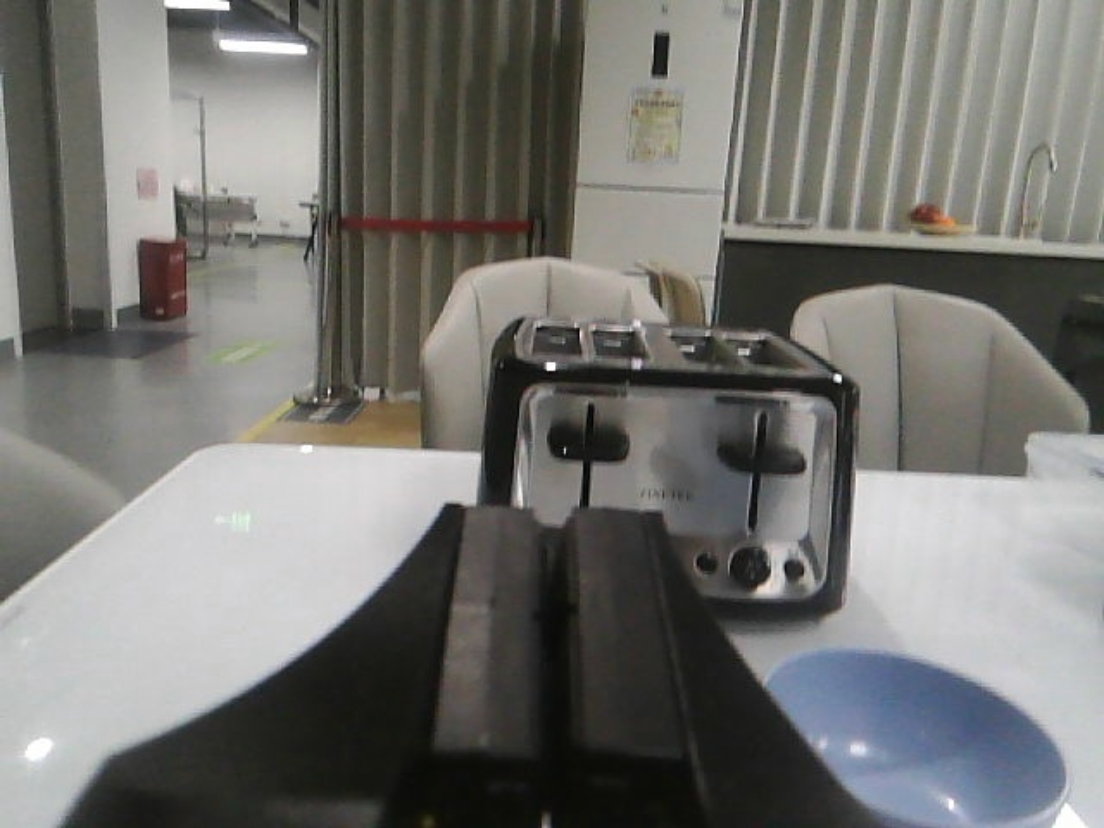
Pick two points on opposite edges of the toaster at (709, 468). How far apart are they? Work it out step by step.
True span: about 25.0 cm
Endpoints: (484, 451), (852, 479)
Apparent span = sqrt((852 - 484)^2 + (479 - 451)^2) = 369 px
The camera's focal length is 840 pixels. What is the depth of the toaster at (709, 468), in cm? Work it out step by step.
Depth = focal length * true span / apparent span = 840 * 25.0 / 369 = 56.9 cm
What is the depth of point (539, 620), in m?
0.091
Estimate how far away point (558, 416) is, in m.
0.568
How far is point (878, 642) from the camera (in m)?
0.587
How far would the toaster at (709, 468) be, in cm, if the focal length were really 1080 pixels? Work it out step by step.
Depth = focal length * true span / apparent span = 1080 * 25.0 / 369 = 73.2 cm
